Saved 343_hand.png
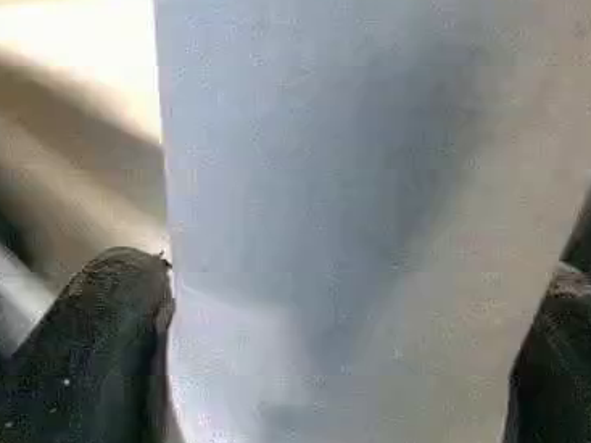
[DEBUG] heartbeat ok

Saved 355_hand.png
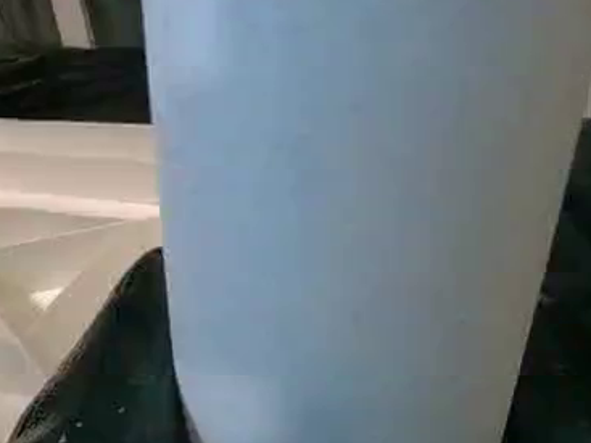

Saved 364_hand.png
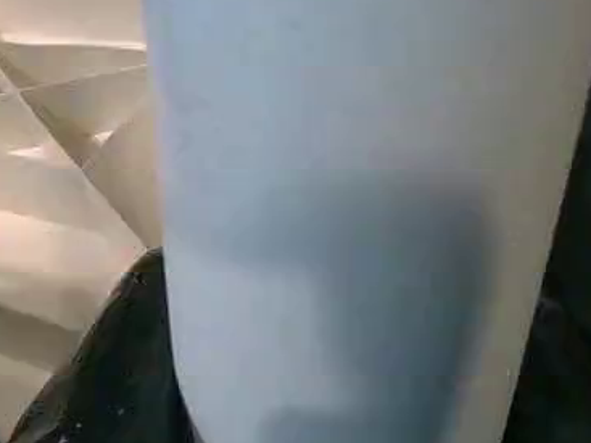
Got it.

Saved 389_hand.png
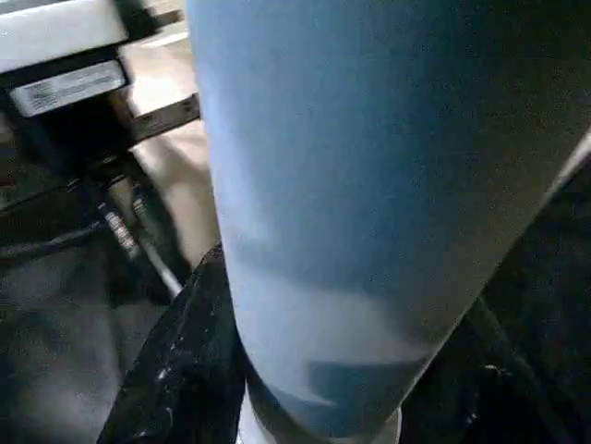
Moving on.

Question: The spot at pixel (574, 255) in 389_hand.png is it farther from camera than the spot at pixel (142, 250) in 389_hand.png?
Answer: yes

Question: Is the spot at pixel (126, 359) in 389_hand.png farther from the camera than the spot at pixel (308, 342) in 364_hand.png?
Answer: yes

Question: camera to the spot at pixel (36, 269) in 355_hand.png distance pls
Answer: 37.4 cm

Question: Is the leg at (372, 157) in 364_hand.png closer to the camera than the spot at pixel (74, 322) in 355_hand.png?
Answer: yes

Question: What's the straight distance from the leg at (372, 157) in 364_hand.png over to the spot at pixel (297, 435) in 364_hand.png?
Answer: 3.0 cm

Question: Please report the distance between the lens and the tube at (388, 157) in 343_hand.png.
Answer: 4.8 cm

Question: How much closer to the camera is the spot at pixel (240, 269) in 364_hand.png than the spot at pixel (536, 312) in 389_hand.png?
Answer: 13.7 cm

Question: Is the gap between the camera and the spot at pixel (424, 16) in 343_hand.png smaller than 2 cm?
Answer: no

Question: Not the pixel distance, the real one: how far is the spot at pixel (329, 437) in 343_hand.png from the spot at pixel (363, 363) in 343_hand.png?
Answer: 1.1 cm

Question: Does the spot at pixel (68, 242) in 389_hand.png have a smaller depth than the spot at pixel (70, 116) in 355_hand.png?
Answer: yes

